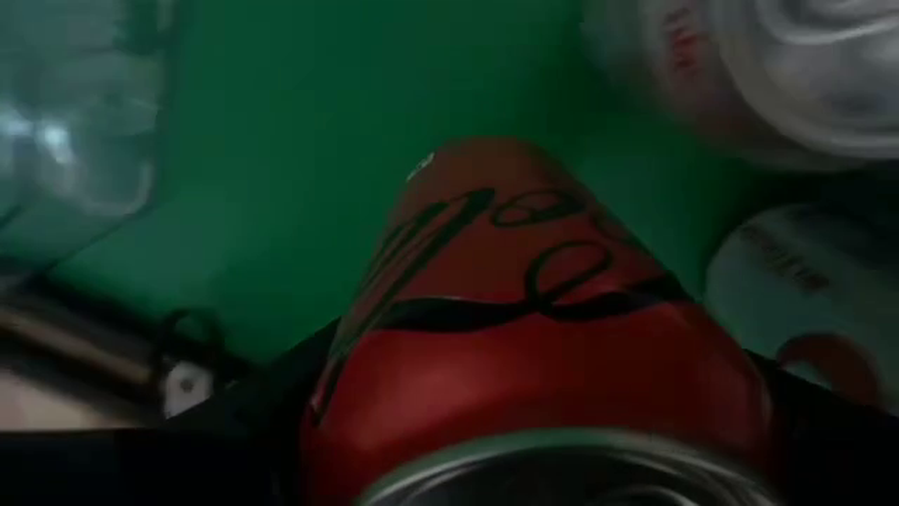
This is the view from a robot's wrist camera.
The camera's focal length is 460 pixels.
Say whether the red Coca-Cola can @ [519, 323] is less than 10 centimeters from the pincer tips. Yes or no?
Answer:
Yes.
